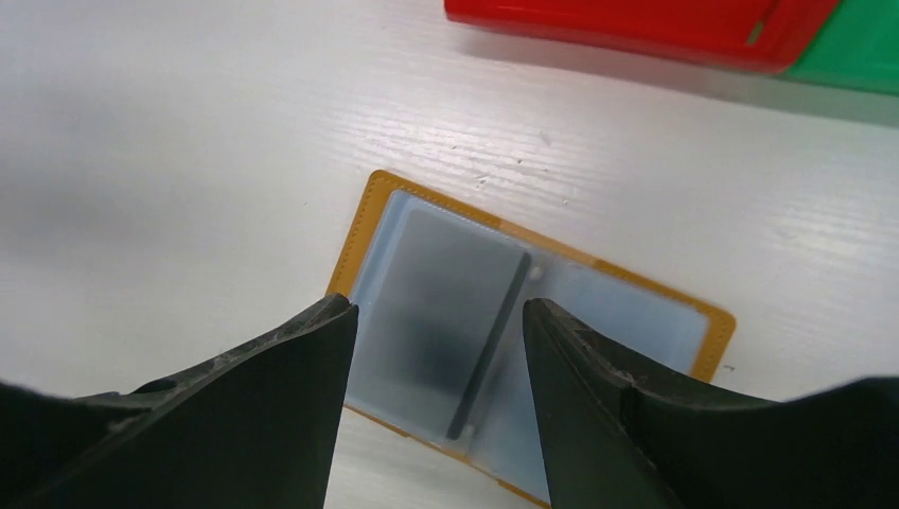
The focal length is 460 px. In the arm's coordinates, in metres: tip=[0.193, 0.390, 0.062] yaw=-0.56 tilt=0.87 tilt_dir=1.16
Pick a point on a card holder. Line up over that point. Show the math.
Card holder: at (441, 269)
Spot straight below the gripper: (457, 293)
Error right in the picture ≈ -0.006 m
Error up in the picture ≈ 0.010 m
Picture right, in the arm's axes = (cos(yaw), sin(yaw)) = (cos(-0.56), sin(-0.56)) = (0.847, -0.531)
Picture up, in the arm's axes = (-sin(yaw), cos(yaw)) = (0.531, 0.847)
Move = error right · picture right + error up · picture up = -0.006 · (0.847, -0.531) + 0.010 · (0.531, 0.847) = (0.000, 0.012) m
Goal = tip + move = (0.193, 0.390) + (0.000, 0.012) = (0.193, 0.402) m
Length of the move = √(0.000² + 0.012²) = 0.012 m
Lined up to begin with (within 0.02 m)? 0.012 < 0.02, so yes
